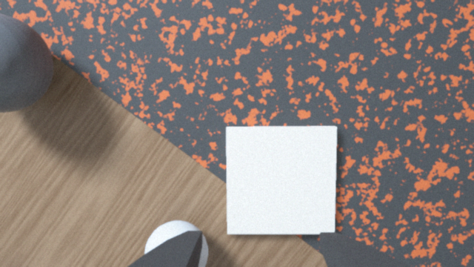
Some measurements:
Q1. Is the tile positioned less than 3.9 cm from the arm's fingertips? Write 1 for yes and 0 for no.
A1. 0

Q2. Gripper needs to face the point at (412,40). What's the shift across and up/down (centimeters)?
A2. right by 10.2 cm, then up by 10.1 cm

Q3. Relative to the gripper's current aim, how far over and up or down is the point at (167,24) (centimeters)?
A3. left by 5.7 cm, then up by 11.2 cm

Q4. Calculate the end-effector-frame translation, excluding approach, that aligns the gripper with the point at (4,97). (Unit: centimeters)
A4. left by 13.7 cm, then up by 6.3 cm

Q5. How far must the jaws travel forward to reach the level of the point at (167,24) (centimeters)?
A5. approx. 8.2 cm

